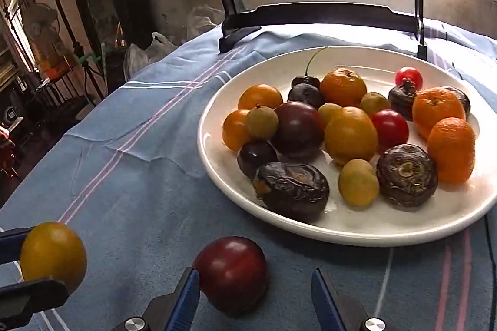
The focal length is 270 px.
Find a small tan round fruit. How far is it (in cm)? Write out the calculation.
Location: (357, 183)
Opposite edges: (342, 167), (374, 199)
Span in pixels = √((374 - 342)² + (199 - 167)²) = 45 px
Physical span ≈ 2.7 cm
Depth = focal length × physical span / span in pixels = 270 × 2.7 / 45 = 16.2 cm
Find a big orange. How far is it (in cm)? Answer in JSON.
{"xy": [451, 138], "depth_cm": 13.1}
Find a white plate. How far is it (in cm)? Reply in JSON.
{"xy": [451, 209], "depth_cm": 13.6}
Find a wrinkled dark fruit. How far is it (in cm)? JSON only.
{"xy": [408, 175], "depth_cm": 14.1}
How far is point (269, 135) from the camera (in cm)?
17.3
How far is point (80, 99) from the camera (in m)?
2.312
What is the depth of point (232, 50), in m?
0.410
